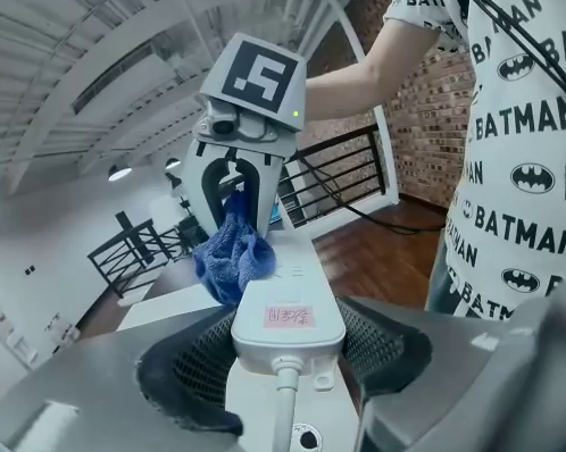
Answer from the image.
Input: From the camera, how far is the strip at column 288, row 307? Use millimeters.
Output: 90 mm
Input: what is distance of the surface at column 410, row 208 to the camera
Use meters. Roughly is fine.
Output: 1.65 m
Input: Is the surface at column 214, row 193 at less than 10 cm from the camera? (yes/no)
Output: no
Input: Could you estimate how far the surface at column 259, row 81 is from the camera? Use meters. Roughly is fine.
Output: 0.11 m
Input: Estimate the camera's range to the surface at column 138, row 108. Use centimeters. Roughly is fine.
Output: 227 cm
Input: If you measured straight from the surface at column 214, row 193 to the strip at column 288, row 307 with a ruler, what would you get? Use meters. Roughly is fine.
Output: 0.14 m
